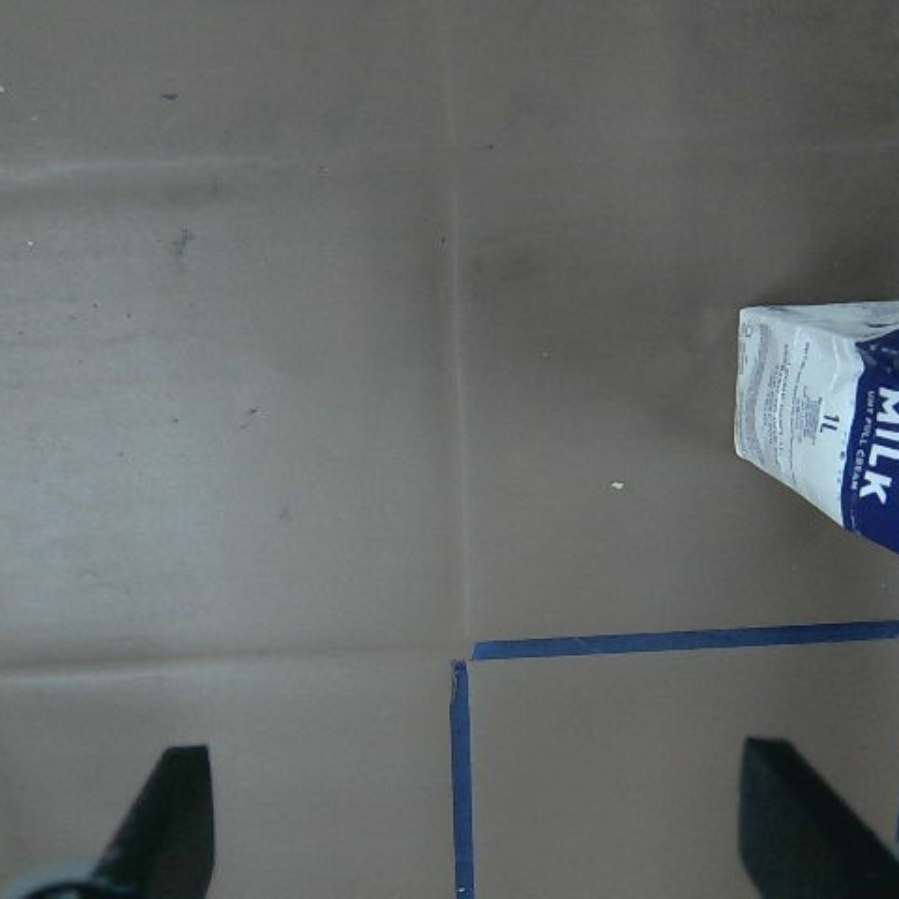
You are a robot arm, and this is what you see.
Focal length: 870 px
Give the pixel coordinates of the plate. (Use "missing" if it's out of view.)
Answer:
missing
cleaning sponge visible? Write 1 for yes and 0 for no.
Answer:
0
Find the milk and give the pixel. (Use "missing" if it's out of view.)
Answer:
column 871, row 461
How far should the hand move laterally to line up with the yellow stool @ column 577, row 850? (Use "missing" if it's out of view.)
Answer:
missing
